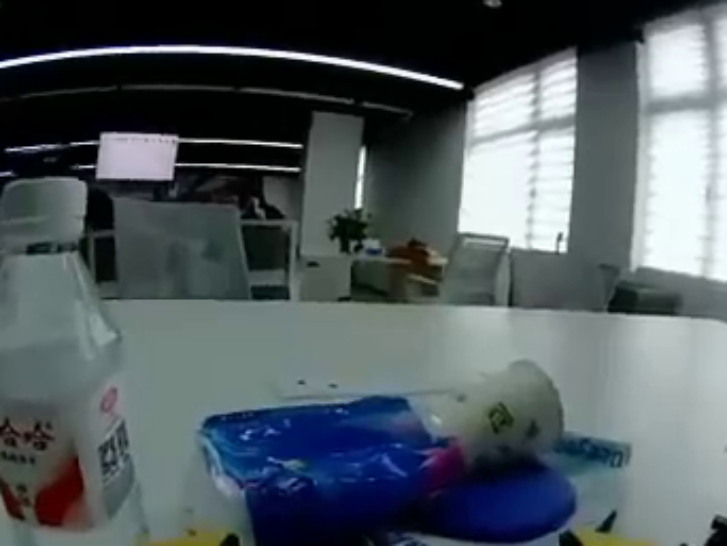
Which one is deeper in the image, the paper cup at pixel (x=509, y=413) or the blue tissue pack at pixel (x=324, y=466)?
the paper cup
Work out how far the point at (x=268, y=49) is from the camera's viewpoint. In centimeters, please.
389.7 centimeters
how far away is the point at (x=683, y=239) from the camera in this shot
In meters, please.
2.177 meters
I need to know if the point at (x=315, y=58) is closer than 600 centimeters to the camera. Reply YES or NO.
YES
